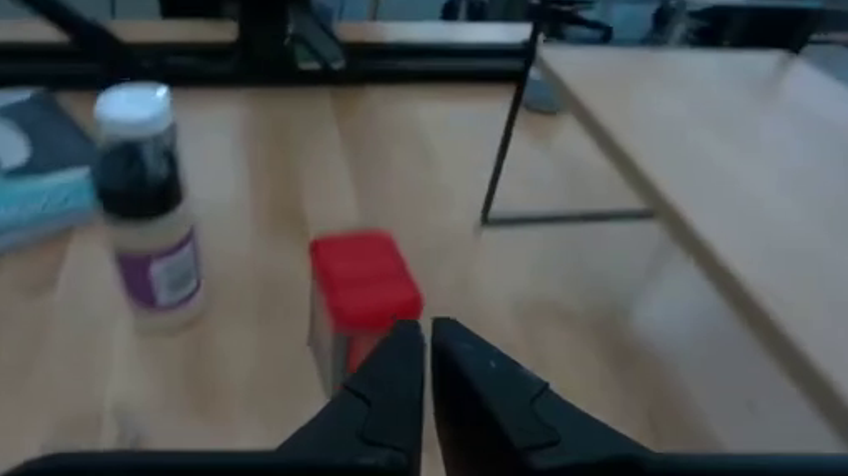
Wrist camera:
Relative to the gripper, is the red tin seen at (x=364, y=278) on the left?
yes
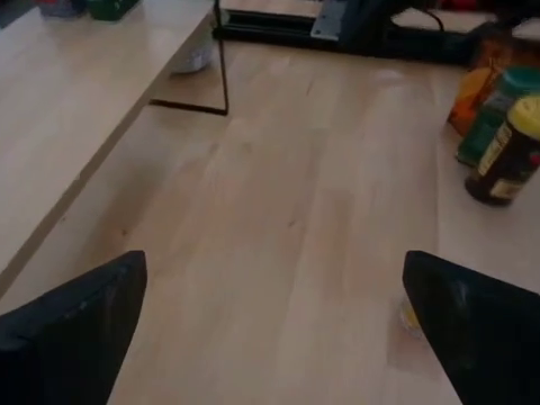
Relative to the gripper, is the yellow-lidded jar seen at (x=514, y=149) on the left?
no
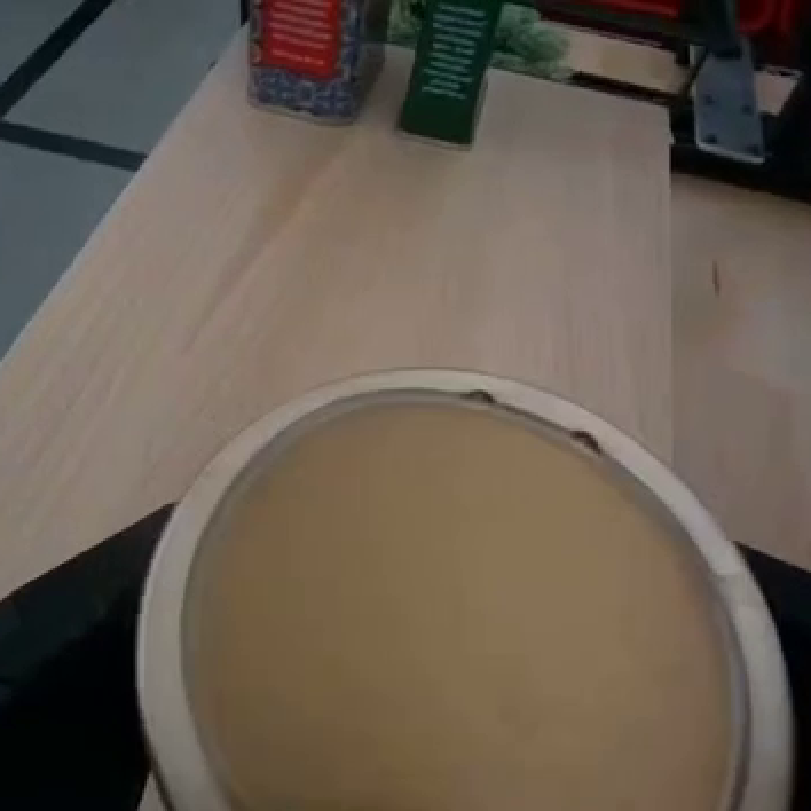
Relative to the gripper, is the green tin seen at (x=452, y=58) on the left?
no
